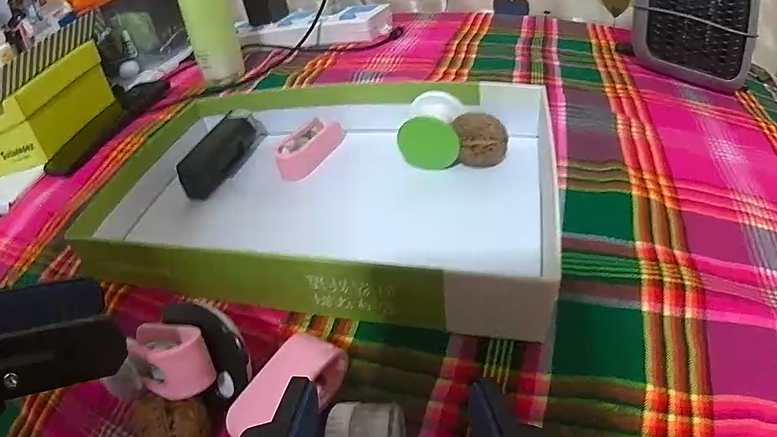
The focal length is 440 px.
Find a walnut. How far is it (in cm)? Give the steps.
Position in the image: (481, 142)
Edges: (477, 112), (486, 168)
Span in the image = sqrt((486 - 477)^2 + (168 - 112)^2) = 57 px
True span ≈ 3.0 cm
Depth = focal length * true span / span in the image = 440 * 3.0 / 57 = 23.2 cm
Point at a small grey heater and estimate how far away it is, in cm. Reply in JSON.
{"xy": [697, 11], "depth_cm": 24.0}
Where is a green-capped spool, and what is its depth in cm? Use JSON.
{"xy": [428, 138], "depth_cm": 21.7}
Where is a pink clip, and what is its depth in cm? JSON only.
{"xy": [310, 149], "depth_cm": 23.9}
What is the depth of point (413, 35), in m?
0.411
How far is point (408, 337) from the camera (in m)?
0.165
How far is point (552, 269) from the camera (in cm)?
13.5
